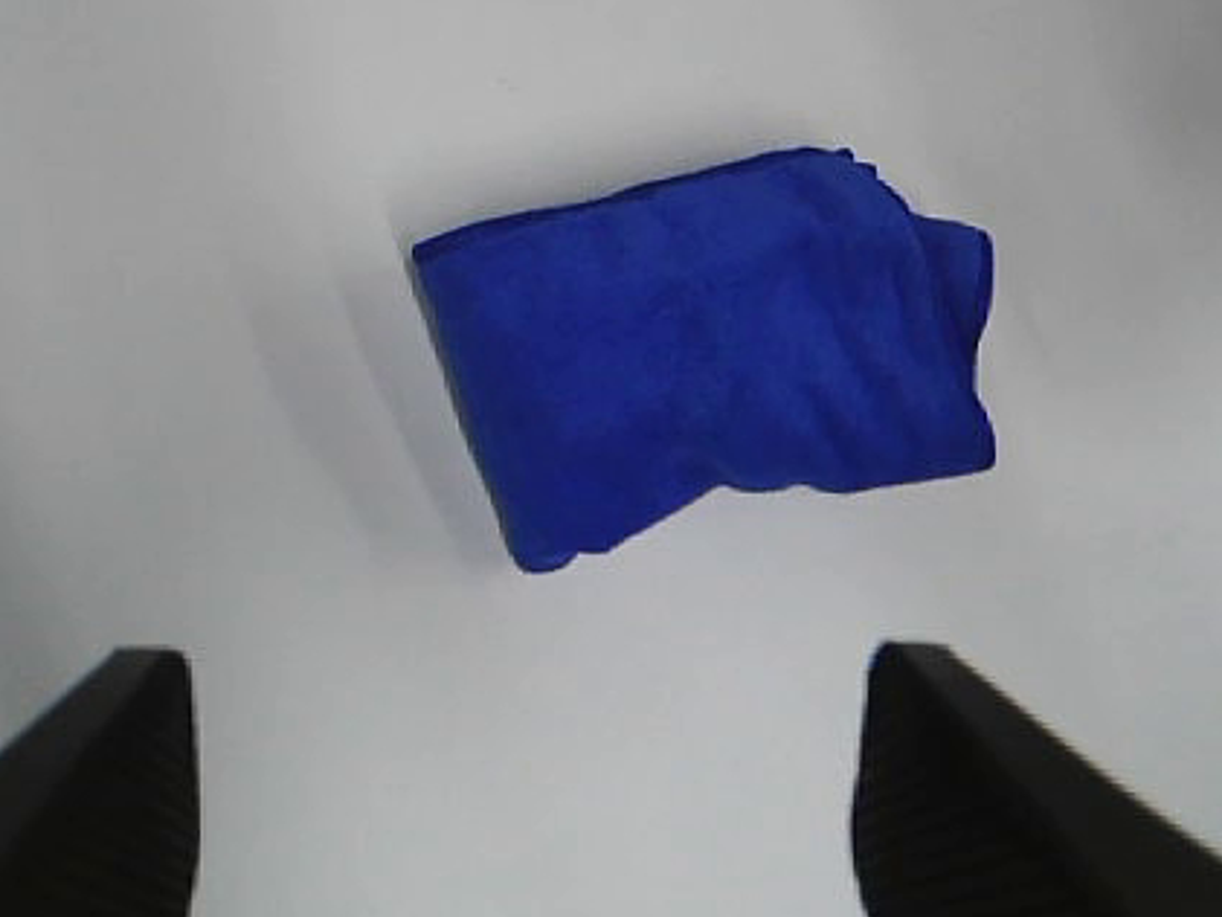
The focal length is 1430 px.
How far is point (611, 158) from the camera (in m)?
0.479
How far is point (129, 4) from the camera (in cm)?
44.1
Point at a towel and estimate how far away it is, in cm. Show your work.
Location: (721, 352)
Edges: (682, 175), (755, 492)
Span in the image = √((755 - 682)² + (492 - 175)²) = 325 px
Actual span ≈ 10.0 cm
Depth = focal length × actual span / span in the image = 1430 × 10.0 / 325 = 44.0 cm
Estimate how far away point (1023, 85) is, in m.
0.535
